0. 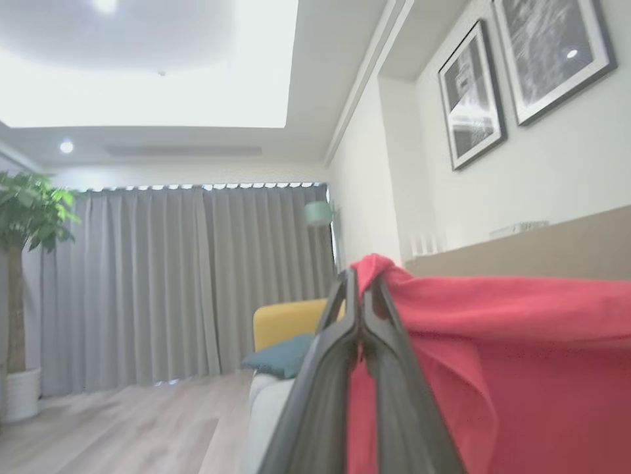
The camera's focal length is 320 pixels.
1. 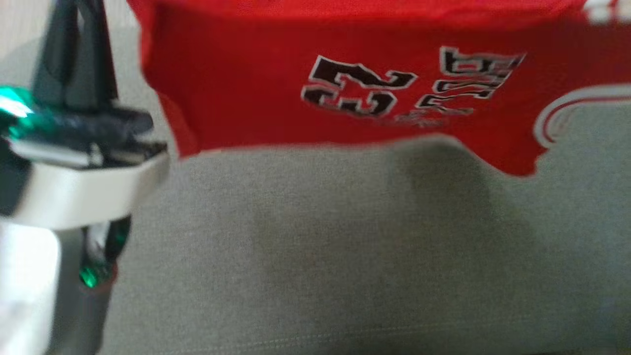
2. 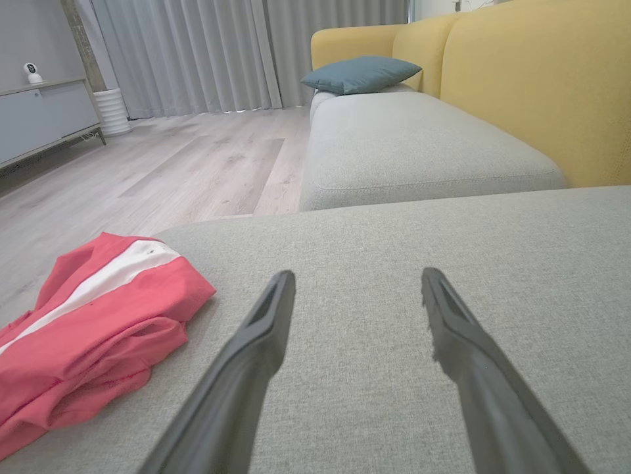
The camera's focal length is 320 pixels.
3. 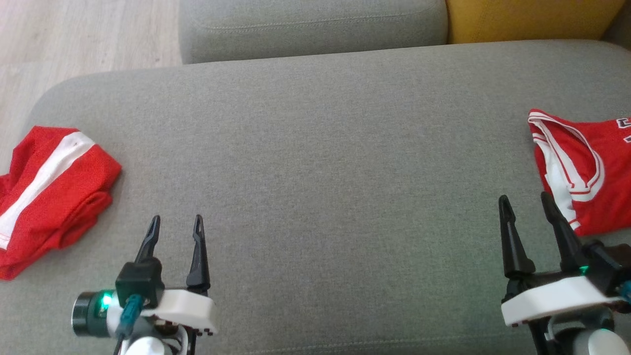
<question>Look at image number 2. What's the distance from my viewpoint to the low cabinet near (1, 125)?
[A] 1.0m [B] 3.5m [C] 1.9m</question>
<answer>C</answer>
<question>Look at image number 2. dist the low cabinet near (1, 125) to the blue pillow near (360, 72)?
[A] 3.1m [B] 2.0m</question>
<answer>B</answer>
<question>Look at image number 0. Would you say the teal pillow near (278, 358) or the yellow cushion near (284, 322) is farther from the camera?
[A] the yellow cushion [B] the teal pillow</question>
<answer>A</answer>
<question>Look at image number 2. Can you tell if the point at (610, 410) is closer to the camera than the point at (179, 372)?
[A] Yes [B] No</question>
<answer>A</answer>
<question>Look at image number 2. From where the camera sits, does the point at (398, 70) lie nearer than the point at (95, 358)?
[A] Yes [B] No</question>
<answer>B</answer>
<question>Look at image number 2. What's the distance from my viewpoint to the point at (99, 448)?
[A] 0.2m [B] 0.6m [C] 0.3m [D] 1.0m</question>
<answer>A</answer>
